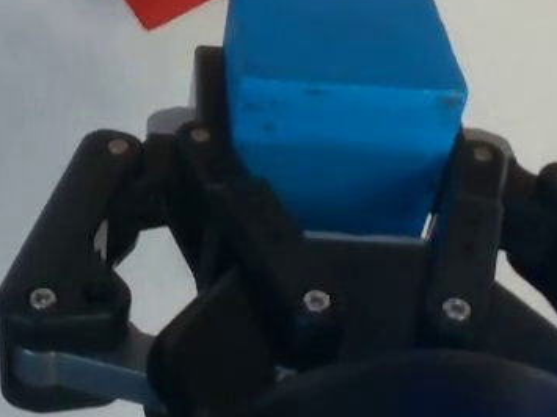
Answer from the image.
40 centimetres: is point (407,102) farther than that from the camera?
No.

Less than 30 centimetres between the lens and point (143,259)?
No.

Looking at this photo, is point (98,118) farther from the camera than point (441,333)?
Yes.

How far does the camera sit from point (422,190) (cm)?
19.0

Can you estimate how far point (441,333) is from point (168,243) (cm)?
44.6

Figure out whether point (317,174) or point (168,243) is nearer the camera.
point (317,174)

